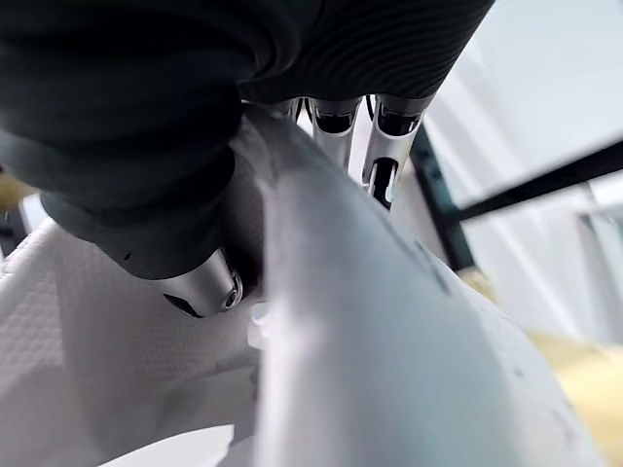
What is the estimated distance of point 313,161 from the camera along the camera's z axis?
83mm

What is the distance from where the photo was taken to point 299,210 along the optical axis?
8.0 cm

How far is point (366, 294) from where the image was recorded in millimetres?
71

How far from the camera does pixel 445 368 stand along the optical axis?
0.069 meters

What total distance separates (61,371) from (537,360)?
0.143m

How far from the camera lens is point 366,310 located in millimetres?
69

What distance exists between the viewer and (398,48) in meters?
0.066

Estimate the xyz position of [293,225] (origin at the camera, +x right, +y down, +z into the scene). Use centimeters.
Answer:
(-0.1, -0.6, 7.9)

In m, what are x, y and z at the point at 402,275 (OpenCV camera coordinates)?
(0.026, 0.007, 0.076)

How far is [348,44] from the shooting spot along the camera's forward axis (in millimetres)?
64

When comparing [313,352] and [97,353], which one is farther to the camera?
[97,353]

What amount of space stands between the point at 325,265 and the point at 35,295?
0.267 ft

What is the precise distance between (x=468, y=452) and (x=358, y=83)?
85 millimetres

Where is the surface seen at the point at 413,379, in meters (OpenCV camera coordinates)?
(0.024, 0.027, 0.064)

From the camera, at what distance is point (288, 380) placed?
6.6cm

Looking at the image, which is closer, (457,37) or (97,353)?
(457,37)

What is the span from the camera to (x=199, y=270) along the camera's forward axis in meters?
0.081

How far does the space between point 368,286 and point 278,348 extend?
0.084 ft

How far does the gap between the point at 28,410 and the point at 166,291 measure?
0.156 feet

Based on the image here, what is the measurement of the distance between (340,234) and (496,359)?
5.1 centimetres
